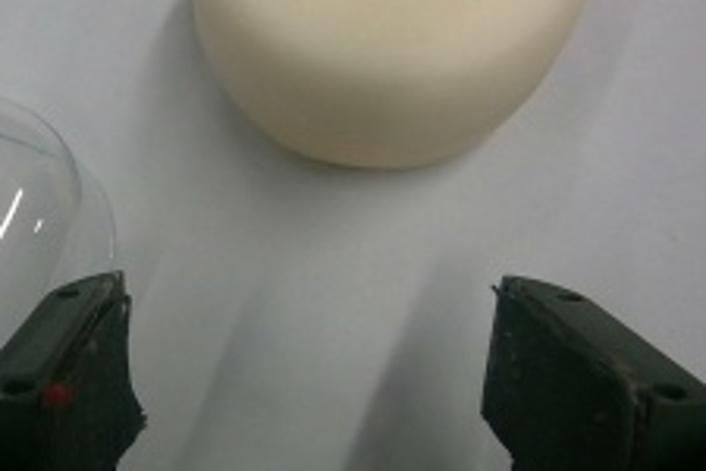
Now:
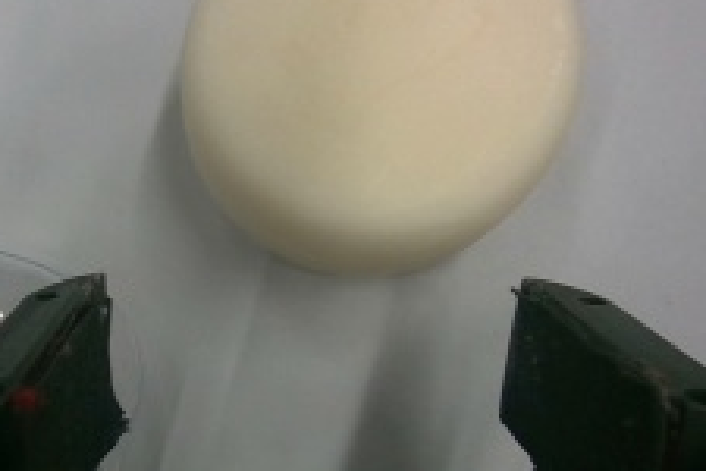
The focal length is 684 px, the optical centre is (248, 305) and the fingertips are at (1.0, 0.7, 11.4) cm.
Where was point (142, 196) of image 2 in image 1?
[147, 80]
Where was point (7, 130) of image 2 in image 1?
[23, 3]
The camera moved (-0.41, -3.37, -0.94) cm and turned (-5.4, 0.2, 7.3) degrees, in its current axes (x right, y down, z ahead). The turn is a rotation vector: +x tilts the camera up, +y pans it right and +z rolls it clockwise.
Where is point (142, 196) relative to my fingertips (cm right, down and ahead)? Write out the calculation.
Same point in image 1: (147, 80)
Lens distortion: small
Without the rotation = (147, 80) rotated by (5.4, -0.2, -7.3) degrees = (108, 22)
Parallax in y = 22 - 196 = -174 px
Pixels from centre = 22 - 305 = -283 px
Depth = (focal length × move down - pixels from centre × move ahead) / parallax = (684 × (-3.37) - (-283) × (-0.94)) / (-174) = (-2305.08 - 266.02) / (-174) = -2571.1 / (-174) = 14.8 cm
Right of the camera = (x - centre x) × depth / focal length = (142 - 248) × 14.8 / 684 = -2.3 cm
Down from the camera = (y - centre y) × depth / focal length = (196 - 305) × 14.8 / 684 = -2.4 cm
Offset = (right, down, depth) - fingertips = (-2.3, -2.4, 14.8) - (1.0, 0.7, 11.4) = (-3.3, -3.1, 3.4) cm
Would closing now pinch that exact spot? no
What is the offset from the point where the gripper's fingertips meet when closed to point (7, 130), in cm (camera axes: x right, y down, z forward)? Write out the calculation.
Same point in image 1: (23, 3)
Lens distortion: small
Without the rotation = (23, 3) rotated by (5.4, -0.2, -7.3) degrees = (-33, -44)
Parallax in y = -44 - 130 = -174 px
Pixels from centre = -44 - 305 = -349 px
Depth = (focal length × move down - pixels from centre × move ahead) / parallax = (684 × (-3.37) - (-349) × (-0.94)) / (-174) = (-2305.08 - 328.06) / (-174) = -2633.14 / (-174) = 15.1 cm
Right of the camera = (x - centre x) × depth / focal length = (7 - 248) × 15.1 / 684 = -5.3 cm
Down from the camera = (y - centre y) × depth / focal length = (130 - 305) × 15.1 / 684 = -3.9 cm
Offset = (right, down, depth) - fingertips = (-5.3, -3.9, 15.1) - (1.0, 0.7, 11.4) = (-6.3, -4.6, 3.7) cm
Would closing now pinch that exact spot? no
